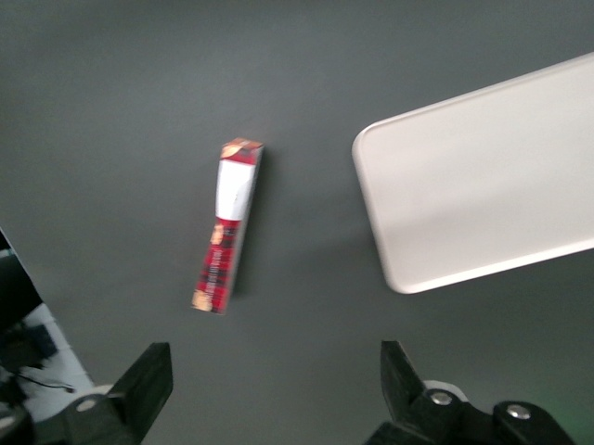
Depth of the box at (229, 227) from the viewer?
0.424 m
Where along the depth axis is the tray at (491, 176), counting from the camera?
0.470 m
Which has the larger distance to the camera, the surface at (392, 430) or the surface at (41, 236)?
The surface at (41, 236)
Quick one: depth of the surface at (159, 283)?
0.530 m
